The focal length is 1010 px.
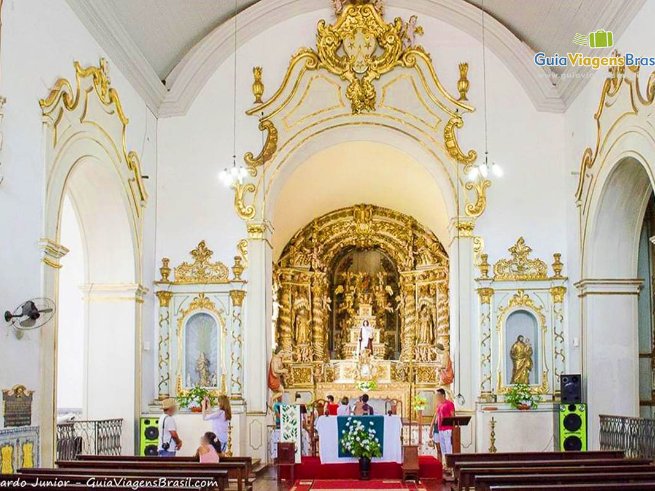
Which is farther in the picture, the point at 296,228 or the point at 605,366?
the point at 296,228

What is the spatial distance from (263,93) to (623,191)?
6.83m

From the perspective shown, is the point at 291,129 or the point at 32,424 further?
the point at 291,129

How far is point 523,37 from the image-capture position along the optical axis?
19006 millimetres

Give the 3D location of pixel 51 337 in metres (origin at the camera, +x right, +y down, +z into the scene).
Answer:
(-3.64, 1.22, 13.40)

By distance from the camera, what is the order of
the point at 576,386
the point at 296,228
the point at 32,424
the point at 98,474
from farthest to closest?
the point at 296,228 > the point at 576,386 > the point at 32,424 > the point at 98,474

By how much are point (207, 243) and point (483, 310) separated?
17.0 feet

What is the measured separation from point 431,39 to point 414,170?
2923mm

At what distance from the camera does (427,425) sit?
76.3 feet

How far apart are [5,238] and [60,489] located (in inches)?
155

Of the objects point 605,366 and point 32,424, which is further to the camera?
point 605,366

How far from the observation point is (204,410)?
1590 centimetres

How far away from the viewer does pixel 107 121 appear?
16259 mm

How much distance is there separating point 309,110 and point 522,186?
165 inches

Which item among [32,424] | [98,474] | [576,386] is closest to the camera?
[98,474]

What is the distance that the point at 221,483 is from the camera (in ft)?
33.6

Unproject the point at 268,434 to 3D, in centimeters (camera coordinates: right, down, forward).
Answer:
(-108, 346, 1855)

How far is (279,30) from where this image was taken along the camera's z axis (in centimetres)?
1916

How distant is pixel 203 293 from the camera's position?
18.6 m

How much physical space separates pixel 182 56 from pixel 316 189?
4.72m

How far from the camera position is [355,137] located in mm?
19247

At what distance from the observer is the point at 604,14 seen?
15.5 meters

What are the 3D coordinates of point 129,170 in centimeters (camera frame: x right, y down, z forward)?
(-339, -129, 1740)
